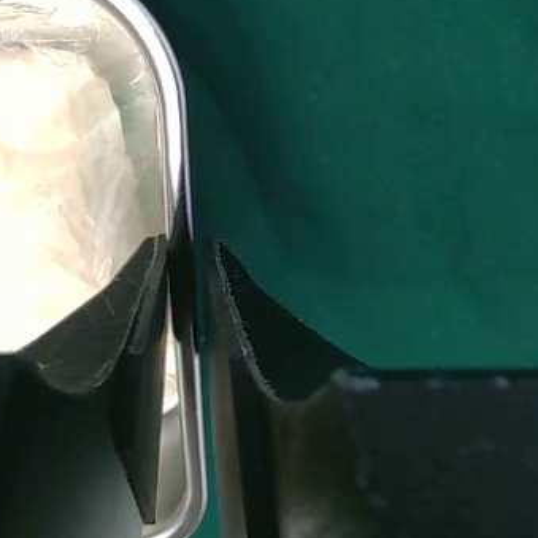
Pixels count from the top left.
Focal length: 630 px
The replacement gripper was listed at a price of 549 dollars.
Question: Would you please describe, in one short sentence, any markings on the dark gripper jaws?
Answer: The dark jaws have pale scratches and worn, scuffed edges.

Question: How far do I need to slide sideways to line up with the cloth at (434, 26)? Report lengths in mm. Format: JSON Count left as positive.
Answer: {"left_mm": -58}

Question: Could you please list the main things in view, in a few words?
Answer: Metal tray, pale translucent wrapping, green surface, black gripper jaws

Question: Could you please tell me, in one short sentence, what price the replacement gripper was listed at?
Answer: The replacement gripper was listed at 549 dollars.

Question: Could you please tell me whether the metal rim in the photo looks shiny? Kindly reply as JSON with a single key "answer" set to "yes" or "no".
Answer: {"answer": "yes"}

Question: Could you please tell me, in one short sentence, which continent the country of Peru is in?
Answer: Peru is in South America.

